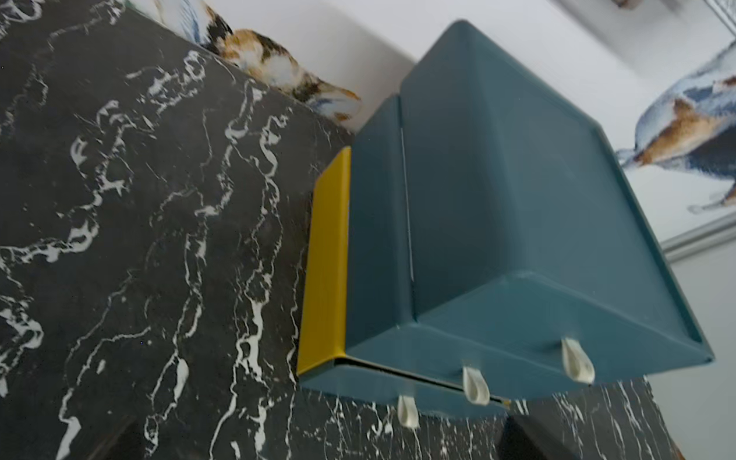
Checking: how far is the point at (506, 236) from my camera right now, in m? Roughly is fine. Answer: Estimated at 0.21 m.
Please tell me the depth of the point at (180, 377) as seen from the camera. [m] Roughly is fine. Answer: 0.28 m, roughly.
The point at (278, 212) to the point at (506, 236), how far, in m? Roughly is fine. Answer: Roughly 0.25 m in a straight line.
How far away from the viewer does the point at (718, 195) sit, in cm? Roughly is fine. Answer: It's about 71 cm away.
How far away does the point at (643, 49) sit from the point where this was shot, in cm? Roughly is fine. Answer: Looks like 49 cm.
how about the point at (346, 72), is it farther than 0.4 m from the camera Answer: Yes
